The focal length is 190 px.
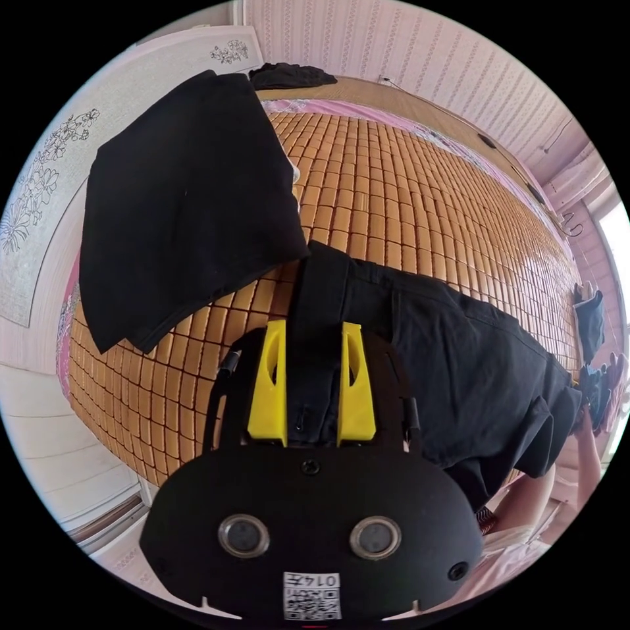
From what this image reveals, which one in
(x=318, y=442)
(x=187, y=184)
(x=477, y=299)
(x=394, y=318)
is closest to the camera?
(x=187, y=184)

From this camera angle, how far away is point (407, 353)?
0.595 feet

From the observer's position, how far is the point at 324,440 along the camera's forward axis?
6.16 inches

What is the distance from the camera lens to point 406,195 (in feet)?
0.856

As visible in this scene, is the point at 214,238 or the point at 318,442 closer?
the point at 214,238

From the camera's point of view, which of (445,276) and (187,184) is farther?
(445,276)

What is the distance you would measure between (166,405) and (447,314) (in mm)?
370

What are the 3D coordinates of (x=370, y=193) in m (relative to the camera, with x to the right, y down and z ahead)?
(0.089, -0.198, 0.255)

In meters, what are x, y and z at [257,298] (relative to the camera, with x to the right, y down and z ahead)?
(-0.066, -0.019, 0.205)

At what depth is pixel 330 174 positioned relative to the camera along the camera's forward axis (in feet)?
0.855

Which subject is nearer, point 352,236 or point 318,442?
point 318,442

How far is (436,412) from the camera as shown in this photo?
16.4cm

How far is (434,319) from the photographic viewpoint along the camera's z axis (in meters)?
0.188

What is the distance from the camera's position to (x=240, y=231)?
0.129 m

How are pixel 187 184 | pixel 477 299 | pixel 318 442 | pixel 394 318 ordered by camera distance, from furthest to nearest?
pixel 477 299
pixel 394 318
pixel 318 442
pixel 187 184

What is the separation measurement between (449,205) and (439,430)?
1.272 ft

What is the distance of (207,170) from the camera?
0.109 meters

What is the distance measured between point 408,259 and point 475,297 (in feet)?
0.443

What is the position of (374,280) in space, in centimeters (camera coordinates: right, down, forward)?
(6.6, -3.8, 19.9)

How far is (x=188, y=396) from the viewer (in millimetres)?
177

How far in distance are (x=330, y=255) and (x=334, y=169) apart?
0.202 metres

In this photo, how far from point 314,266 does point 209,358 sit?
157 mm

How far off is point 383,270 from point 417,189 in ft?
0.738
